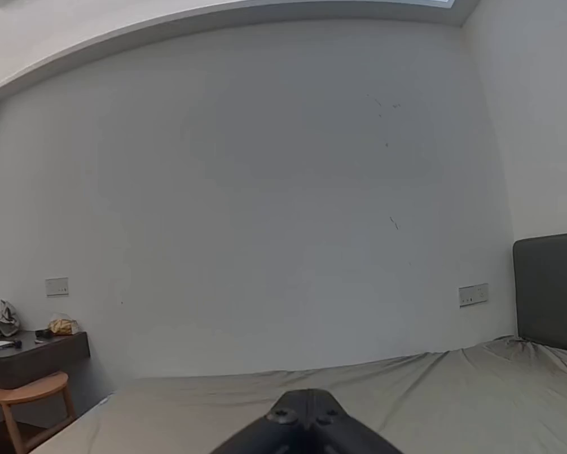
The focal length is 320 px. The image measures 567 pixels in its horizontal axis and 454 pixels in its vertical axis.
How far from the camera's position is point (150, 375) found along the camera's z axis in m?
1.402

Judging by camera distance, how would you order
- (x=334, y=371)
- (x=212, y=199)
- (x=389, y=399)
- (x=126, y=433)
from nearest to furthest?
(x=126, y=433), (x=389, y=399), (x=334, y=371), (x=212, y=199)

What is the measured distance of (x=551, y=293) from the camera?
3.432ft

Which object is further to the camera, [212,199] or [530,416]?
[212,199]

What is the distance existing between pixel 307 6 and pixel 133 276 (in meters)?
1.677

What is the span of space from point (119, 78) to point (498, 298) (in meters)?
2.412

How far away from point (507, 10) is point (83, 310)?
8.806 ft

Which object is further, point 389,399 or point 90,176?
point 90,176

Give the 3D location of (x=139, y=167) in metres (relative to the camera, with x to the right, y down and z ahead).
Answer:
(-0.741, -0.312, 1.534)

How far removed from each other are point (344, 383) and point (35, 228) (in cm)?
185.4

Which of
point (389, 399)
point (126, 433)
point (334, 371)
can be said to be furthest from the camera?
point (334, 371)

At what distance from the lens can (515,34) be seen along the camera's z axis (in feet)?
3.659

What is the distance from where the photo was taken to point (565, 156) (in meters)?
0.971

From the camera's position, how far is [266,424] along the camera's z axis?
7.9 cm

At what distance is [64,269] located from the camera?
4.894 ft

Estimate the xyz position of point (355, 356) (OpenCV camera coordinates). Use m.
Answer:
(0.329, 0.593, 1.367)

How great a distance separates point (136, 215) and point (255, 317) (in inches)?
30.48

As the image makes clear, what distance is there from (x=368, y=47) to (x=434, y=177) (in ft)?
2.655

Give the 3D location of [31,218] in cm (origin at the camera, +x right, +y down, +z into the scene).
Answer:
(-150.0, -8.0, 154.2)

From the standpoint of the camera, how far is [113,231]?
1.499 meters

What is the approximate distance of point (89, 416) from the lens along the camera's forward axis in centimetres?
92.7

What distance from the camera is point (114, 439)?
77.6cm

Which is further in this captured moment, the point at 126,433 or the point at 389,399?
the point at 389,399
